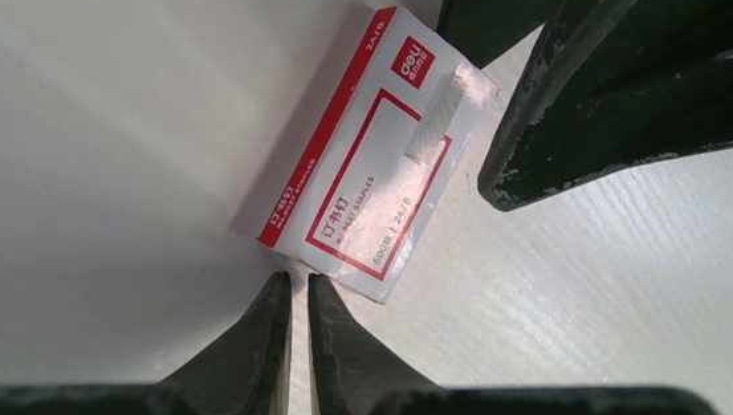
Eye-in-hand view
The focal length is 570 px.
What's the z-distance of the spot at <131, 211> from the camera? Answer in a sentence.
Relative to the camera, the spot at <131, 211> sits at a depth of 0.128 meters.

For this image, determine the depth of the spot at <294, 324>. Answer in a sentence.
The spot at <294, 324> sits 0.103 meters from the camera.

Tell me how far into the scene the spot at <591, 300> sits, measured from the camera. Answer in a sentence.
The distance between the lens and the spot at <591, 300> is 0.220 meters.

From the camera, how far is the spot at <261, 74>? Answer in a sentence.
The camera sees the spot at <261, 74> at a depth of 0.140 meters.

what is the distance from camera to the spot at <549, 4> minus the distance to the spot at <93, 41>
Answer in a sentence.
The spot at <549, 4> is farther from the camera than the spot at <93, 41> by 0.037 meters.

Give me the depth of the spot at <651, 116>. Answer in a sentence.
The spot at <651, 116> is at a depth of 0.115 meters.

